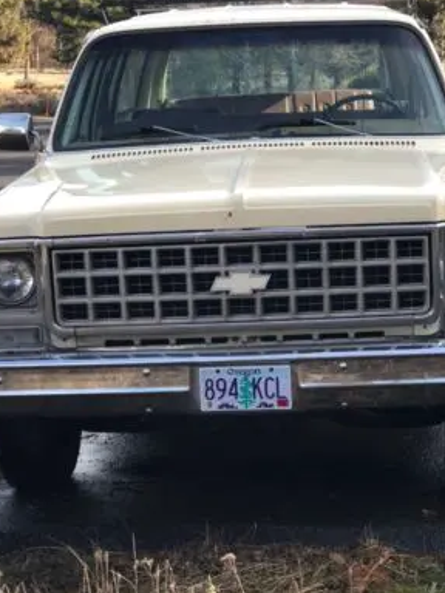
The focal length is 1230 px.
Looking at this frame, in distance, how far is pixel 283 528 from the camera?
479 centimetres

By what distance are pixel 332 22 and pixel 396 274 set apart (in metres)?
2.00

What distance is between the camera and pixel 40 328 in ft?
14.6

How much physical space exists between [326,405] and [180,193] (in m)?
0.93

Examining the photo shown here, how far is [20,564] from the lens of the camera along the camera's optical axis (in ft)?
15.0

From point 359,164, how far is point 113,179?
976 millimetres

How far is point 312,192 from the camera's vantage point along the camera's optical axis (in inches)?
172

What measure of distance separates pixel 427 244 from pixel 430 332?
1.05 feet

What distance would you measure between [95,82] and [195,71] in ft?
1.63

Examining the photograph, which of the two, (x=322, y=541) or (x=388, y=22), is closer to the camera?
(x=322, y=541)

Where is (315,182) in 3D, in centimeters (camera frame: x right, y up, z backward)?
(35, 42, -452)

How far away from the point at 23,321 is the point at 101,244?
41cm

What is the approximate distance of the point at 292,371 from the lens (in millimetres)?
4334

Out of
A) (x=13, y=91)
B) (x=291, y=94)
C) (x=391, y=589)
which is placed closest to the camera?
(x=391, y=589)

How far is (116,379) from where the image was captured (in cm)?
440

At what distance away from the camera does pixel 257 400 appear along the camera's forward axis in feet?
14.3

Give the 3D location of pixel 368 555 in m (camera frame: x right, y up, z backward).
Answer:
(0.52, -0.91, -4.38)

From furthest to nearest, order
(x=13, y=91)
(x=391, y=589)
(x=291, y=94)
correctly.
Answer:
(x=13, y=91), (x=291, y=94), (x=391, y=589)

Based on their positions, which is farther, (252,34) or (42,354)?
(252,34)

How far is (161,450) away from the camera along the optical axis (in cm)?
599

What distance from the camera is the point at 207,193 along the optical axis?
14.6 feet

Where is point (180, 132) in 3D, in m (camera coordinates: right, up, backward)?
(-0.20, 0.76, -5.65)

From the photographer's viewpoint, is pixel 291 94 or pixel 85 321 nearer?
pixel 85 321
